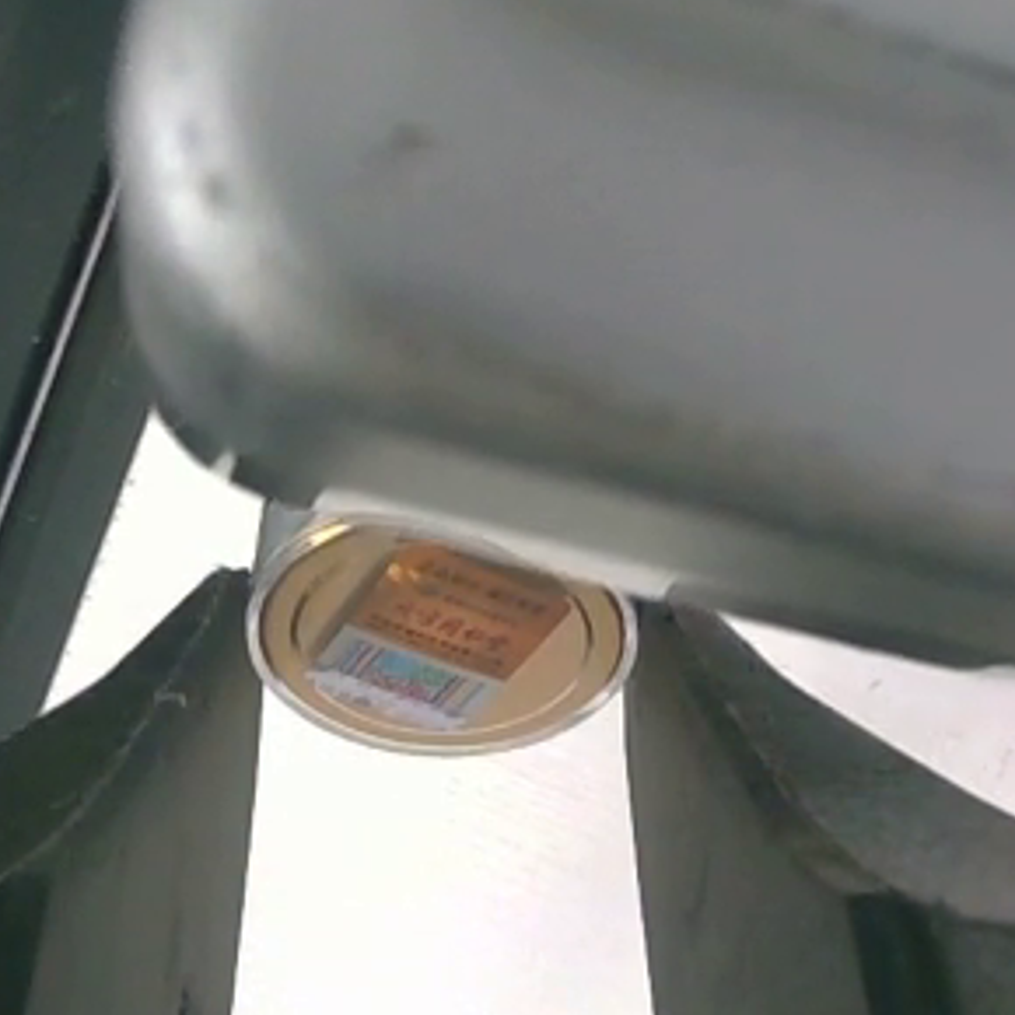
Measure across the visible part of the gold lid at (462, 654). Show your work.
Real size ≈ 3.9 cm
Endpoints: (253, 600), (612, 693)
Size in the image = sqrt((612 - 253)^2 + (693 - 600)^2) = 371 px
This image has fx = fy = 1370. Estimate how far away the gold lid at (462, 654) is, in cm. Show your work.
Depth = focal length * real size / size in the image = 1370 * 3.9 / 371 = 14.4 cm
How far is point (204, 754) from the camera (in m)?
0.111
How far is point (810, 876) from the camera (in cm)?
7.3
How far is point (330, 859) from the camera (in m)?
0.402
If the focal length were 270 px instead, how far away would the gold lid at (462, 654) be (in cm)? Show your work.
Depth = focal length * real size / size in the image = 270 * 3.9 / 371 = 2.8 cm
